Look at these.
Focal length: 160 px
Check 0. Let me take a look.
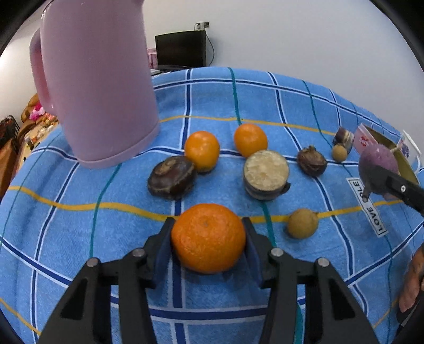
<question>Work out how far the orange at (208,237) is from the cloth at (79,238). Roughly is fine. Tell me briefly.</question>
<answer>About 122 mm.</answer>
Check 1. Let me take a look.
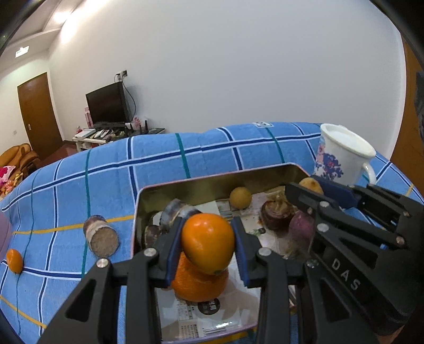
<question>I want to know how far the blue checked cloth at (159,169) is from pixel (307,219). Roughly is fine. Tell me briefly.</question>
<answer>Roughly 190 mm.</answer>
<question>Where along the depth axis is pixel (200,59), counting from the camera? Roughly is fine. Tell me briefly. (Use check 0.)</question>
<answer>Depth: 1272 mm.</answer>
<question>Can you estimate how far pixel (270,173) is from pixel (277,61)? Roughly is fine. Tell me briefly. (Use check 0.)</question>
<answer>That's roughly 1406 mm.</answer>
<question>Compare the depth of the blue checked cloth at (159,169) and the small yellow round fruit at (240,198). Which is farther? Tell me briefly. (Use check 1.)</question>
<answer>That's the blue checked cloth.</answer>
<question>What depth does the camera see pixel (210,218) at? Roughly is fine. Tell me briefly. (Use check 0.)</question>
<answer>91 mm.</answer>
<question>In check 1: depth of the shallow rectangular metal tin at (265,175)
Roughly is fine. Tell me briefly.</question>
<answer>196 mm or so.</answer>
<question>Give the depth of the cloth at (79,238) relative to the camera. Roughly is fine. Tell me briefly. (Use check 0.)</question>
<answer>Estimated at 107 mm.</answer>
